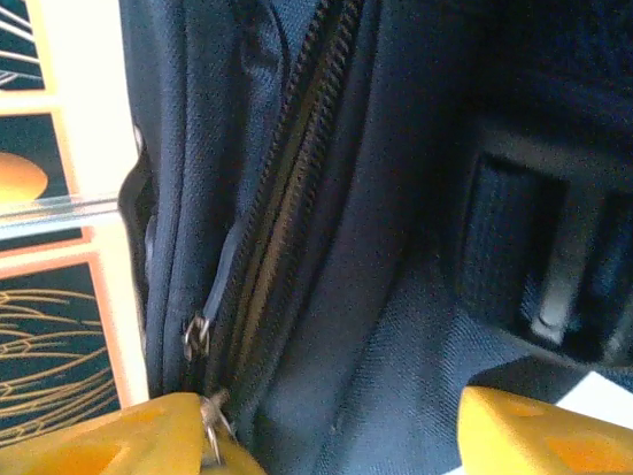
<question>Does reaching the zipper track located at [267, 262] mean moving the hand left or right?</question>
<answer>left</answer>
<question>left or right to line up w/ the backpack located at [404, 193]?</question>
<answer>right</answer>
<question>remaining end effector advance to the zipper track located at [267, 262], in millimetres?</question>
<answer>9</answer>
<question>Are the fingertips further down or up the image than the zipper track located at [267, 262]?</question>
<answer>down</answer>
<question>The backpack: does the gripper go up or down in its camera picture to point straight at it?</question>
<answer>up</answer>
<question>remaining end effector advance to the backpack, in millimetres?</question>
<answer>9</answer>
